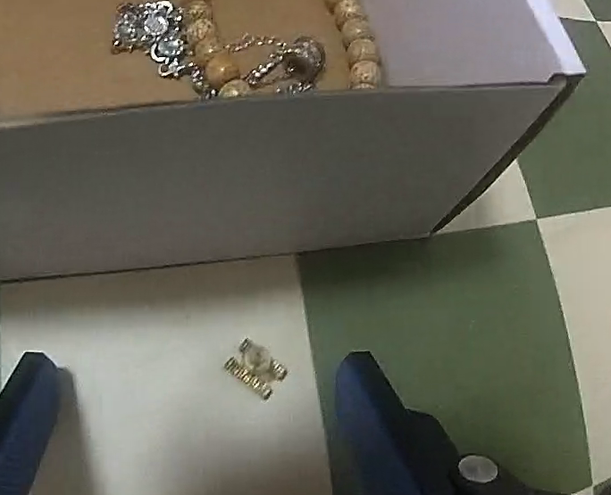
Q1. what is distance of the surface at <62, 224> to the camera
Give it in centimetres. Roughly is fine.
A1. ~10 centimetres

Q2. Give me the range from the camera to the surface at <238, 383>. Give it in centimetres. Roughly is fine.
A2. ~13 centimetres

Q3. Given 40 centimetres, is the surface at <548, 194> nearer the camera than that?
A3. yes

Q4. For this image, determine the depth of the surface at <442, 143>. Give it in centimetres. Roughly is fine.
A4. ~9 centimetres

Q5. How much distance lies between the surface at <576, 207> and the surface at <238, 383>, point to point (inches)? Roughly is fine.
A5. ~5 inches

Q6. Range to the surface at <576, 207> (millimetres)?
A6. ~161 millimetres

